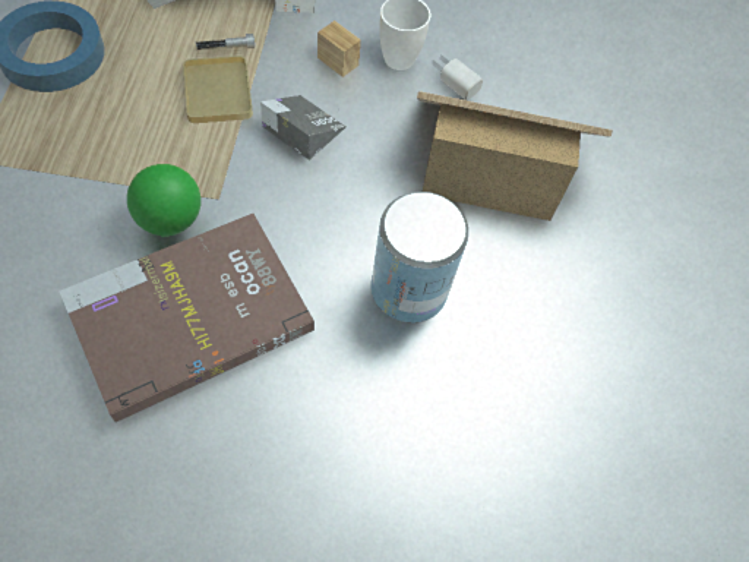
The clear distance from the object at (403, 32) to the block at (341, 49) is 0.9 in.
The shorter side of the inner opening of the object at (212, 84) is 2.5 in.
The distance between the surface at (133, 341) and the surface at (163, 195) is 5.1 in.
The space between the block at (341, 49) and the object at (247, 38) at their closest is 2.7 in.
